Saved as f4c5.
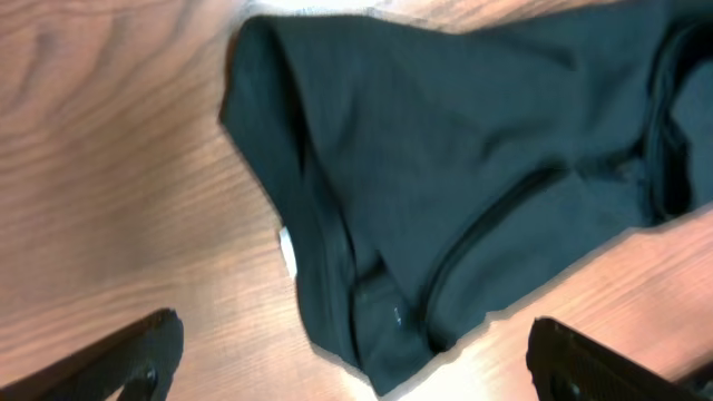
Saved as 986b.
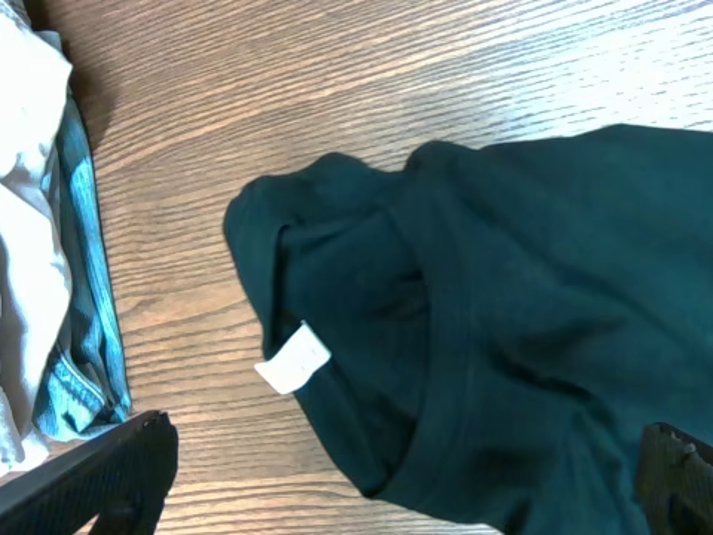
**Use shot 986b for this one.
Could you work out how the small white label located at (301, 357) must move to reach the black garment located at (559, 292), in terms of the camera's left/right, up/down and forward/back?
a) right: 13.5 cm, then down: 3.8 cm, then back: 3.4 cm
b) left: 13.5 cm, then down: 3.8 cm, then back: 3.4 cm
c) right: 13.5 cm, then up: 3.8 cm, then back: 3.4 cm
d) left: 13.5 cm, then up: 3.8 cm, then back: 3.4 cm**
c) right: 13.5 cm, then up: 3.8 cm, then back: 3.4 cm

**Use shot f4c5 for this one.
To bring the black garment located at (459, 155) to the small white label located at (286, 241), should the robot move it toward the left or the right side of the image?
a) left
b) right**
a) left

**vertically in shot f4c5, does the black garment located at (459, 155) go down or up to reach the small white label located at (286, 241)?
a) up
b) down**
b) down

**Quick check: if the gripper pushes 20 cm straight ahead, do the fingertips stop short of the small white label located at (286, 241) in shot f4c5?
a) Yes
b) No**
b) No

